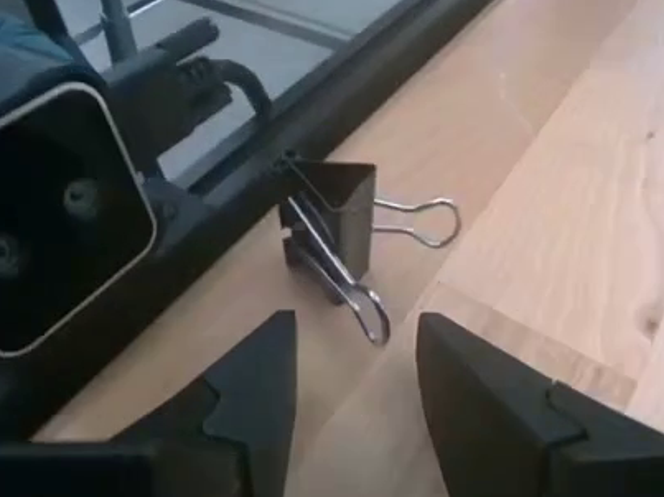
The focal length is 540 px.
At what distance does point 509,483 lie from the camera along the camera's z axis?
0.219ft

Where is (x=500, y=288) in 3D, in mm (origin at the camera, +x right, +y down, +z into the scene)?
(38, 9, 124)

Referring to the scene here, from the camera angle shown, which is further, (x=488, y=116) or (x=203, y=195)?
(x=488, y=116)

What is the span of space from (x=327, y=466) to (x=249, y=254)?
56 mm

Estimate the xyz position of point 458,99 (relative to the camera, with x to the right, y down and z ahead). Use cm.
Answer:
(4.0, -4.8, 17.4)

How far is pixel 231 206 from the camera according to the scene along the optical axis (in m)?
0.132

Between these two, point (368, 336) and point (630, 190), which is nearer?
point (368, 336)

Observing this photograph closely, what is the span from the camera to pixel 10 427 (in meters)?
0.097

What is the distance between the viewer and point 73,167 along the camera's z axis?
0.291 feet

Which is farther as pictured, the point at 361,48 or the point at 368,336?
the point at 361,48

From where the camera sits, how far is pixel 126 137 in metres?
0.104

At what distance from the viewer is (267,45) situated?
1.531 m

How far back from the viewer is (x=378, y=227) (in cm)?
13.6

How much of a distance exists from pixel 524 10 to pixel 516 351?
0.156m

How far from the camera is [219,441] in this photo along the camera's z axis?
5.7 cm

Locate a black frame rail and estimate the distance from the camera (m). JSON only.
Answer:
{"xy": [274, 124], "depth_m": 0.156}

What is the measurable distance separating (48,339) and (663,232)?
14.2 cm

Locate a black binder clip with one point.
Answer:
(333, 227)

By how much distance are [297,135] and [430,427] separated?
91 millimetres
